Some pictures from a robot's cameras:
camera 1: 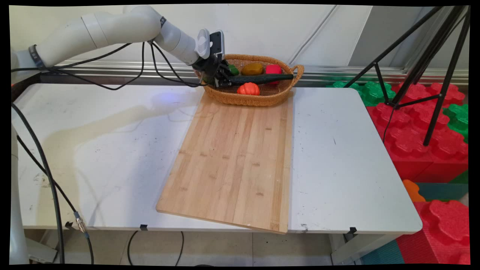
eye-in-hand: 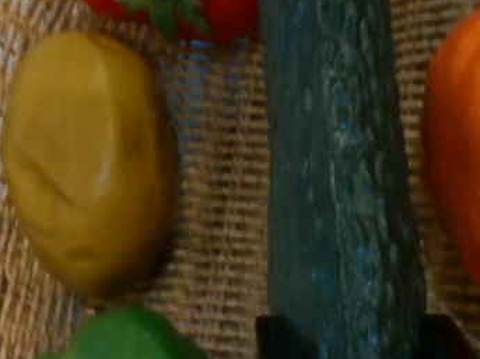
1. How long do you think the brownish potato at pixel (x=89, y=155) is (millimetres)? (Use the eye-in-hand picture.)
~89 millimeters
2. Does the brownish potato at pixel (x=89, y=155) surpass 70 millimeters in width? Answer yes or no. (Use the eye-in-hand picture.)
no
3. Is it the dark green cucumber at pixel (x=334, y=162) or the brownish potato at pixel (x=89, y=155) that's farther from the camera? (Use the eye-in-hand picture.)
the brownish potato
